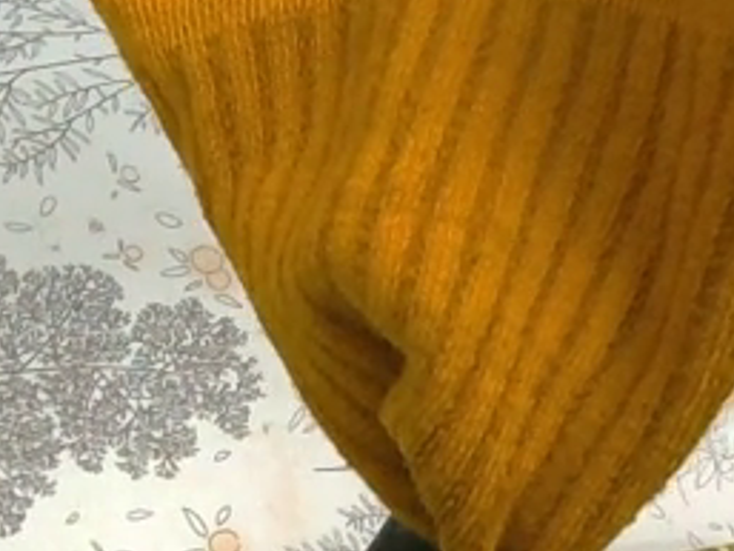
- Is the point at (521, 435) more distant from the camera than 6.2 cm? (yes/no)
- Yes.
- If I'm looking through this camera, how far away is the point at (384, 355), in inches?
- 3.8 in.
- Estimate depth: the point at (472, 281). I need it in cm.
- 8.7 cm.
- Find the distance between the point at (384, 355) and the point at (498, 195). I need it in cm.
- 1.7 cm.
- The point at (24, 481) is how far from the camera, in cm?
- 33.2 cm.
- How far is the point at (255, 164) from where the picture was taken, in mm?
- 98 mm.
